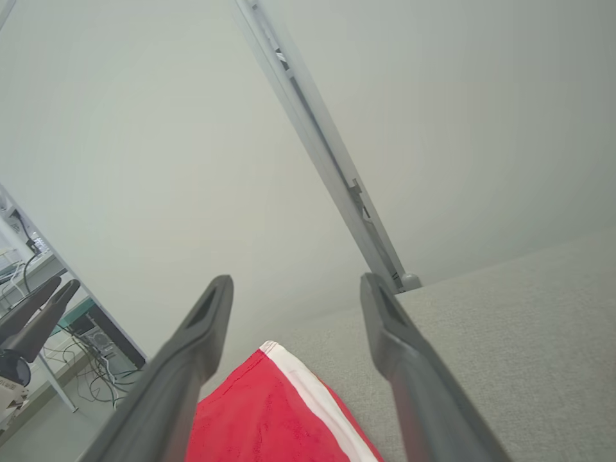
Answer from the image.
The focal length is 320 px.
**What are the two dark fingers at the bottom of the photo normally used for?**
They are used to grip and pick up objects.

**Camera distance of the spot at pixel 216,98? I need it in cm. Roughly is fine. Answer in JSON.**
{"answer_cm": 67}

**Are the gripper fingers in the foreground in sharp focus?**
No, the fingers close to the camera look blurry.

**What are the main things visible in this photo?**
Red and white cloth, grey surface, pale panels, cables, gripper fingers

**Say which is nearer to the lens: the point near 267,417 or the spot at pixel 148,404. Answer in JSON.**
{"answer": "spot at pixel 148,404"}

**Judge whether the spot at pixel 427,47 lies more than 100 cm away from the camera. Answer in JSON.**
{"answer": false}

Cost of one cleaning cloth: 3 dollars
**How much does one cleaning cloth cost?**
3 dollars

